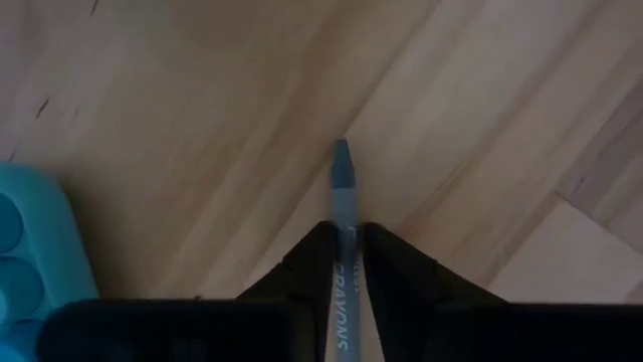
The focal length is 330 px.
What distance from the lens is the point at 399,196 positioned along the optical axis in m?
0.095

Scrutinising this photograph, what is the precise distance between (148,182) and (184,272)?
0.096ft

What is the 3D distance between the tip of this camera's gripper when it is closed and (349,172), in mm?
29

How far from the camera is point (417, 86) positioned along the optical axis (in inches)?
3.52

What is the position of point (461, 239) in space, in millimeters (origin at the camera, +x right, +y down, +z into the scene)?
(42, 17, 98)

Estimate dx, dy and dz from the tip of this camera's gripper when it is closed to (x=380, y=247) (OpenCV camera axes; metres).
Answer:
(0.005, -0.002, -0.024)

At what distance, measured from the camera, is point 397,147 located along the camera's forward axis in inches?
3.64

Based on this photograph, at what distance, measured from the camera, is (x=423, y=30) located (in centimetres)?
8.7

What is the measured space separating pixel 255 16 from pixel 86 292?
3.33 inches

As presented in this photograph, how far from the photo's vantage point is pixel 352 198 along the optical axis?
0.305ft

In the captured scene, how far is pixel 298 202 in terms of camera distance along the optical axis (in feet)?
0.313

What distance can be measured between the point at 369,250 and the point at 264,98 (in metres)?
0.052

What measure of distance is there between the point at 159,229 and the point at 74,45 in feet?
0.180

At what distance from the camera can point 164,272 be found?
100mm

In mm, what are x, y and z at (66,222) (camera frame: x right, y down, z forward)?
(-66, 10, 83)

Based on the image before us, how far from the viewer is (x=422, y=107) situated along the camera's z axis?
0.090 metres

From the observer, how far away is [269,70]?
0.088 m

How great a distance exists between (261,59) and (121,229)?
6.5 cm

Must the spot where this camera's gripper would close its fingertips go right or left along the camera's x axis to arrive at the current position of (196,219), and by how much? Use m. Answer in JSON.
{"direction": "left", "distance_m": 0.048}

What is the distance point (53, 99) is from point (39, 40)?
0.050ft

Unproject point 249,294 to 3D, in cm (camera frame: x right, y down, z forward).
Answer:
(-1.4, 2.1, 6.2)

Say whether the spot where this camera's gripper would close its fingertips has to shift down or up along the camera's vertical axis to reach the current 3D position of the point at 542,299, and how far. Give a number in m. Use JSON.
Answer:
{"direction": "down", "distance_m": 0.017}
